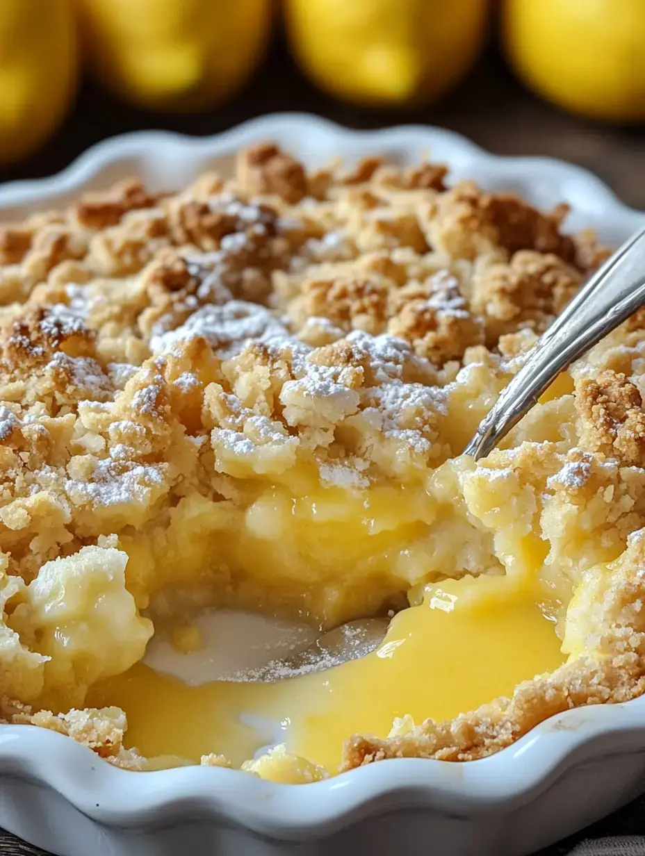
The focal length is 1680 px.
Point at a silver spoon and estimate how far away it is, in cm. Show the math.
Pixel: (325, 650)
Opposite edges: (236, 679), (387, 627)
Apparent size = √((387 - 236)² + (679 - 627)²) = 160 px
Real size ≈ 4.8 cm
Distance from the camera = focal length × real size / apparent size = 1680 × 4.8 / 160 = 50.4 cm
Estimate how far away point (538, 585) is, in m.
0.48
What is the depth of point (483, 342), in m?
0.53
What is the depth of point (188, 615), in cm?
51.5
